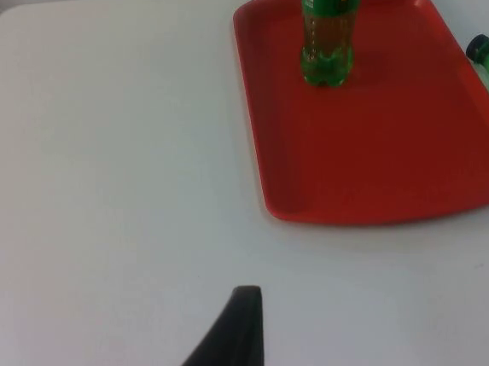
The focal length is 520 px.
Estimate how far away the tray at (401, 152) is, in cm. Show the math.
Real span ≈ 25.8 cm
Opposite edges: (250, 122), (479, 79)
Span in the image = √((479 − 250)² + (122 − 79)²) = 233 px
Distance = focal length × real span / span in the image = 520 × 25.8 / 233 = 57.6 cm
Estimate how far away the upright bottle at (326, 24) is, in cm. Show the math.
Real span ≈ 5.1 cm
Opposite edges: (304, 24), (354, 25)
Span in the image = √((354 − 304)² + (25 − 24)²) = 50 px
Distance = focal length × real span / span in the image = 520 × 5.1 / 50 = 53.0 cm
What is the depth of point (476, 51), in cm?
58.0
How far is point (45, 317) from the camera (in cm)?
42.1
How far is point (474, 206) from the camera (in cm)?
46.6
